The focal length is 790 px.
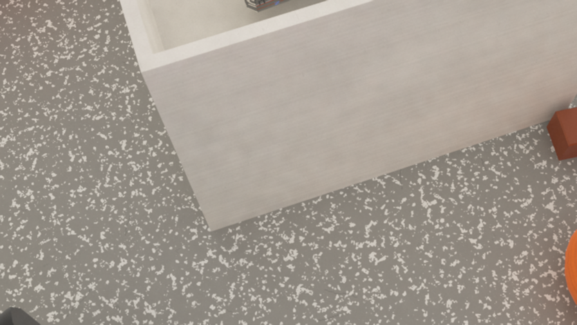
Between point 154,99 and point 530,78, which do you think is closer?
point 154,99

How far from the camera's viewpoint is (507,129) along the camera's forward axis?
55.0 cm

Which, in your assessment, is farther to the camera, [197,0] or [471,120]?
[197,0]

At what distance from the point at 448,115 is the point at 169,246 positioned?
20.4 centimetres

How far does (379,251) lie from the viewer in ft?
1.735

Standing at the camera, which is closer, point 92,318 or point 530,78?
point 530,78

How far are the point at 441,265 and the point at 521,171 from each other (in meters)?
0.089

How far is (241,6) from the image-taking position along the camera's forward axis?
0.604 meters

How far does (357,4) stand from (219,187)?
0.171m

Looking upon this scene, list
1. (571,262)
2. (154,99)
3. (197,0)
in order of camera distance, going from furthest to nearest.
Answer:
(197,0), (571,262), (154,99)

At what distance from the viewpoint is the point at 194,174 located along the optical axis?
447 millimetres

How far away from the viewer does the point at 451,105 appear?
0.479 meters

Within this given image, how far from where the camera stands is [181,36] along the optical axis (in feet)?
1.957

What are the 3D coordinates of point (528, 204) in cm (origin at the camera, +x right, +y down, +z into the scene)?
(16.2, 2.8, 53.6)

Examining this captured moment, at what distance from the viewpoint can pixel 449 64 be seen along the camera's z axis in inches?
16.83

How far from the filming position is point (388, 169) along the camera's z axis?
1.786 feet

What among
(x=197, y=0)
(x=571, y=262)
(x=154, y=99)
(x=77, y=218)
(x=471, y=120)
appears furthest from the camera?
(x=197, y=0)

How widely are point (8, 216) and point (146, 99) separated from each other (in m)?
0.127

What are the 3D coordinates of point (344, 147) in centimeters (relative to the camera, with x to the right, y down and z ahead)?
(3.4, -0.9, 48.4)

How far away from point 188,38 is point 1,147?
15.7 cm

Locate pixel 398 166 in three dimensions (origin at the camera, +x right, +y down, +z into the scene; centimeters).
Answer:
(7.6, 0.3, 54.5)

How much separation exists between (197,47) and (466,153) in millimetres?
271

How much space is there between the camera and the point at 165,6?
607mm
